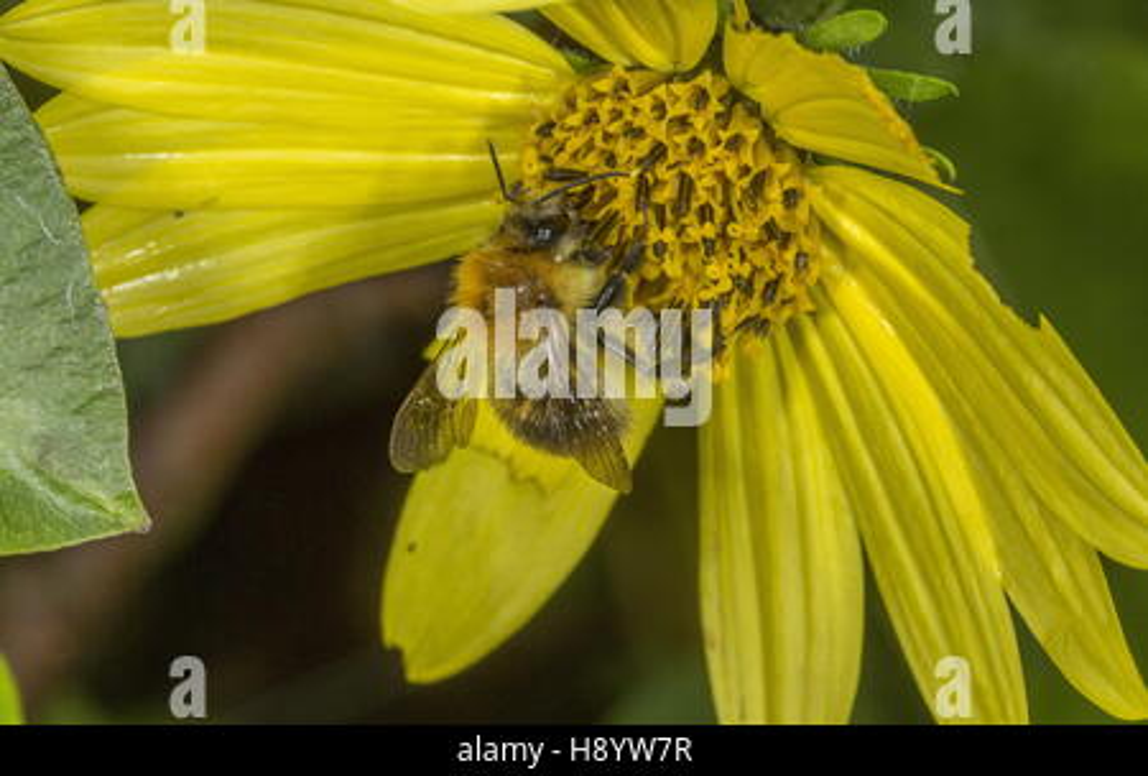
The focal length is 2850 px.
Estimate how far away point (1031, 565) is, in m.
0.151
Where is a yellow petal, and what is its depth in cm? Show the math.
Pixel: (271, 162)
Edge pixels: (57, 156), (516, 167)
Size in pixels = √((516 − 57)² + (167 − 156)²) = 459 px
Actual size ≈ 2.4 cm
Depth = focal length × actual size / size in pixels = 2850 × 2.4 / 459 = 14.9 cm
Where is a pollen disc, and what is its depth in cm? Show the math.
Pixel: (687, 192)
Edge pixels: (567, 93), (809, 299)
Size in pixels = √((809 − 567)² + (299 − 93)²) = 318 px
Actual size ≈ 1.7 cm
Depth = focal length × actual size / size in pixels = 2850 × 1.7 / 318 = 15.2 cm
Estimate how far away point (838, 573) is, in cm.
15.8
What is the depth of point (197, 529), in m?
0.180
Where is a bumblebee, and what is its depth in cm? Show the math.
Pixel: (534, 282)
Edge pixels: (506, 427), (572, 177)
Size in pixels = √((572 − 506)² + (427 − 177)²) = 259 px
Actual size ≈ 1.3 cm
Depth = focal length × actual size / size in pixels = 2850 × 1.3 / 259 = 14.3 cm
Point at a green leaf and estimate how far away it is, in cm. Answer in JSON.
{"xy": [845, 31], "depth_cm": 13.8}
